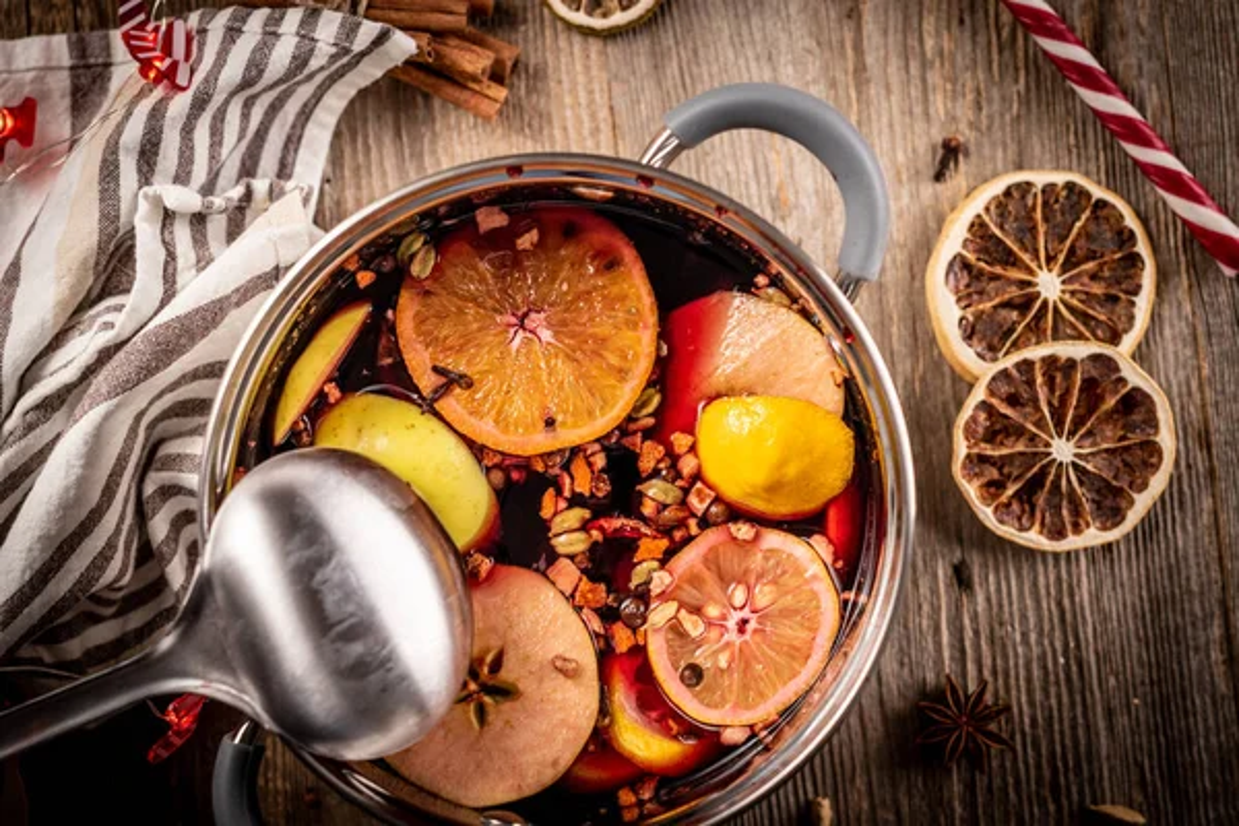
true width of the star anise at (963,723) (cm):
3
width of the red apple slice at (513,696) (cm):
7
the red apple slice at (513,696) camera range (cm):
44
